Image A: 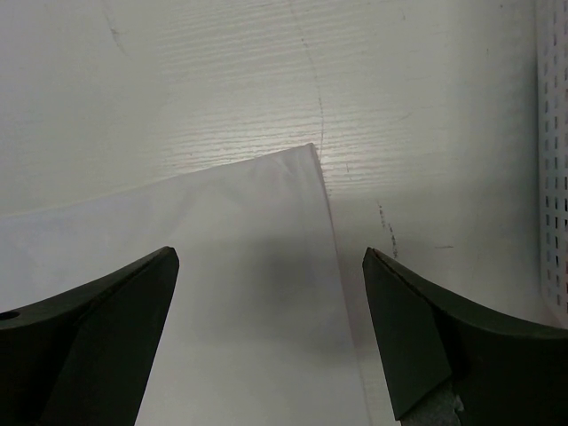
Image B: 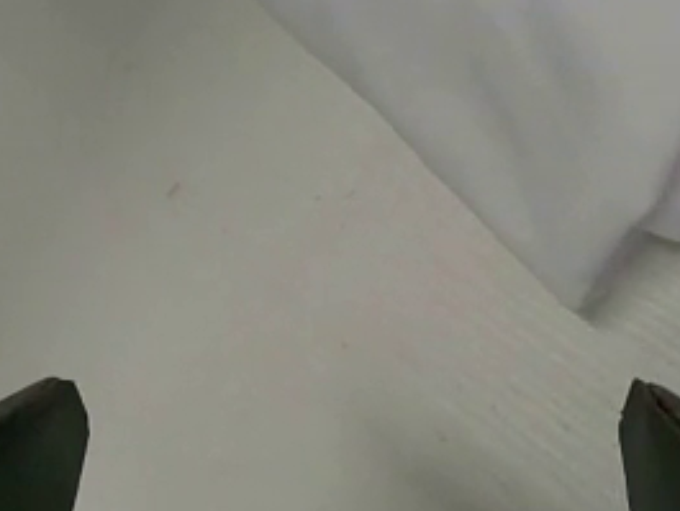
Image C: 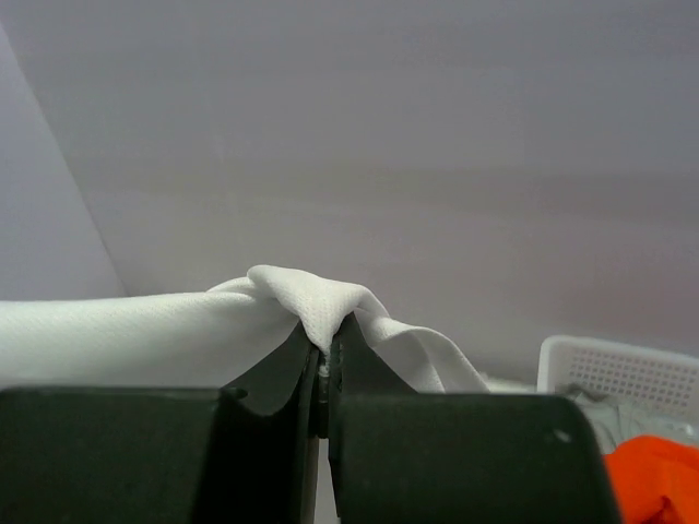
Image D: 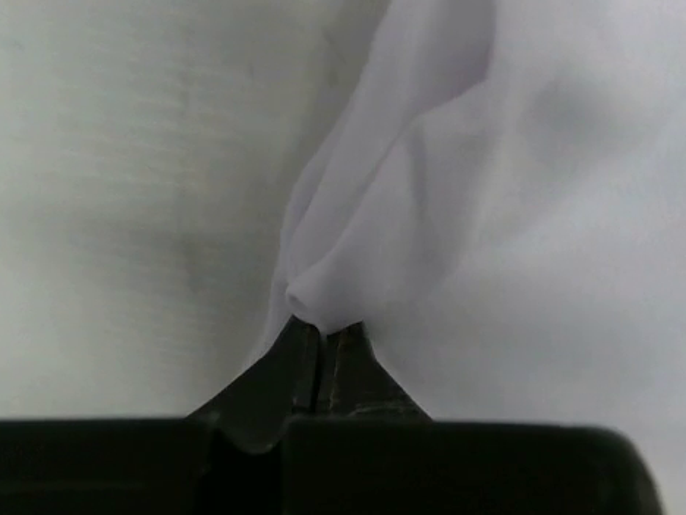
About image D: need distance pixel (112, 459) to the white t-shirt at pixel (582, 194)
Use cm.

Around 12.8 centimeters.

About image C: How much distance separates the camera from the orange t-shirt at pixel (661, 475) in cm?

That's 44.2 centimeters.

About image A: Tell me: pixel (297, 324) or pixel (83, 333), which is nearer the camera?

Pixel (83, 333), by the look of it.

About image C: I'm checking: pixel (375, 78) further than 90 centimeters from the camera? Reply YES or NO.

NO

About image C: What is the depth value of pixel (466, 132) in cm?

The depth is 57.5 centimeters.

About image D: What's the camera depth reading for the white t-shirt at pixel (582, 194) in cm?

That's 13.7 centimeters.

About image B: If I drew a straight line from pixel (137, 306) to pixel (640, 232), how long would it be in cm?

Around 17.4 centimeters, point to point.

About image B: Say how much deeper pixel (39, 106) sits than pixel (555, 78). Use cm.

Roughly 11.3 centimeters farther from the camera.

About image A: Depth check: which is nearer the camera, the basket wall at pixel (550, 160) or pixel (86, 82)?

The basket wall at pixel (550, 160) is closest.

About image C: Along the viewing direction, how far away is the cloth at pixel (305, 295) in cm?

Maybe 13.1 centimeters.

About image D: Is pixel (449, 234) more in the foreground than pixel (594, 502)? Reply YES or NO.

NO

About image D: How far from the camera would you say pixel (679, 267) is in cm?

It's roughly 14.8 centimeters from the lens.

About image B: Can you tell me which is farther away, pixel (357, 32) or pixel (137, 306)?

Pixel (137, 306) sits farther back.

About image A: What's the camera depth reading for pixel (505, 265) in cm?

Its depth is about 21.8 centimeters.

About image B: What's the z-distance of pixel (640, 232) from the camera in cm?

24.7 centimeters, roughly.

